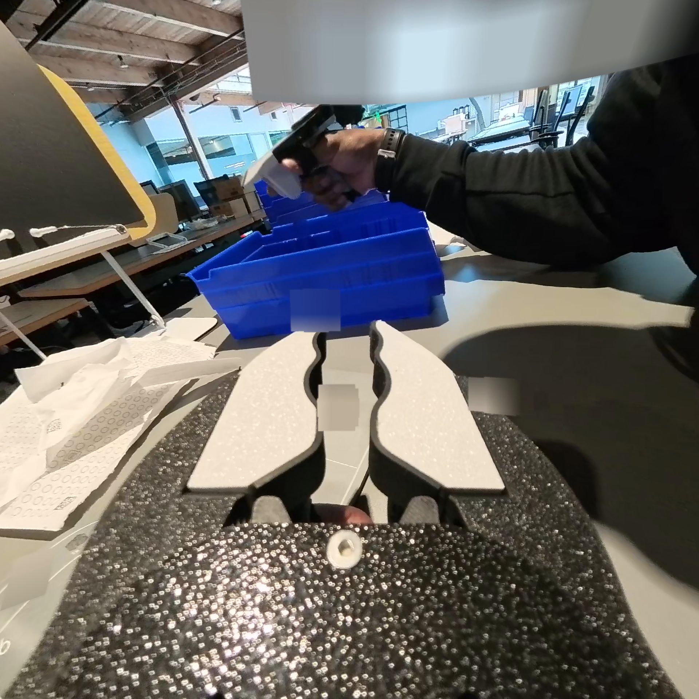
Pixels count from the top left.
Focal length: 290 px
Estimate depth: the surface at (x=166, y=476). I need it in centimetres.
Around 6.4 cm
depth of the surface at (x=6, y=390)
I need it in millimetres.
Around 2180 mm
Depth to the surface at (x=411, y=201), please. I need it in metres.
Around 0.405 m
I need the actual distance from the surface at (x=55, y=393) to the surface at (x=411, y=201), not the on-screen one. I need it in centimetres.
Around 45.7 cm
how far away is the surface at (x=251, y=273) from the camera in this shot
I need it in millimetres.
Around 334 mm
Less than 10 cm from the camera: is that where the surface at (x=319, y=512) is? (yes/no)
No
